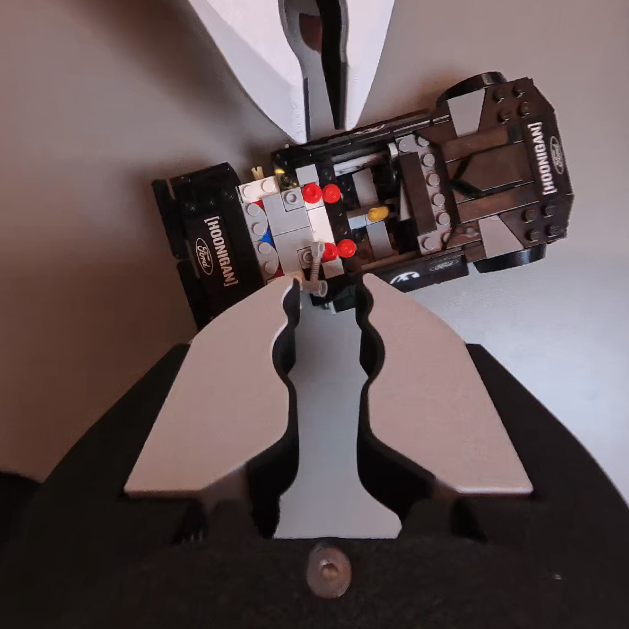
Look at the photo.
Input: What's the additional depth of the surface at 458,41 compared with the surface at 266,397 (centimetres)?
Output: I'd say 8.5 cm.
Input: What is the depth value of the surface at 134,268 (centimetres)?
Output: Looks like 18.2 cm.
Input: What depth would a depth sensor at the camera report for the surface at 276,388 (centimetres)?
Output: The camera is 8.3 cm from the surface at 276,388.
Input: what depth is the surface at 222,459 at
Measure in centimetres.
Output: About 6.9 cm.
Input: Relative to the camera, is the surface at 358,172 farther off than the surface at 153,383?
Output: Yes
